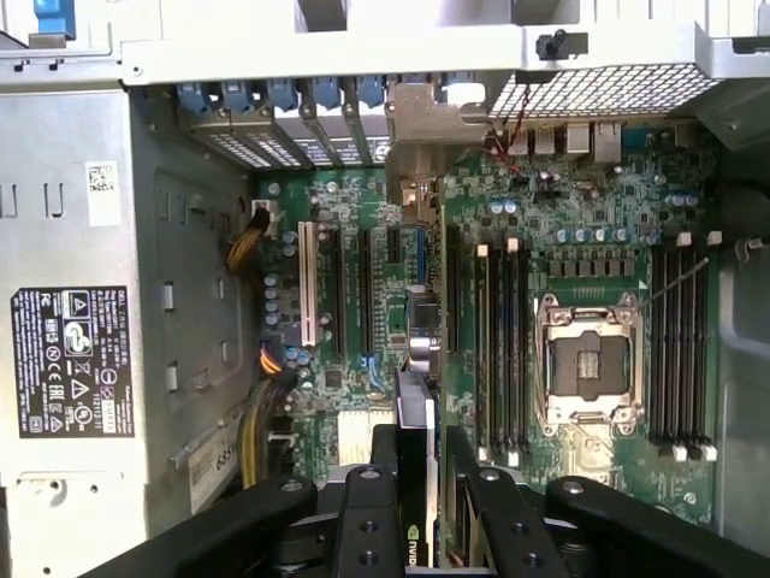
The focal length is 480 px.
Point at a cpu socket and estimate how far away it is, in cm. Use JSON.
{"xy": [590, 346], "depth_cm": 33.3}
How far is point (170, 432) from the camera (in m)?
0.223
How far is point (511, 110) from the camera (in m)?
0.278
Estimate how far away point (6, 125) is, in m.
0.193
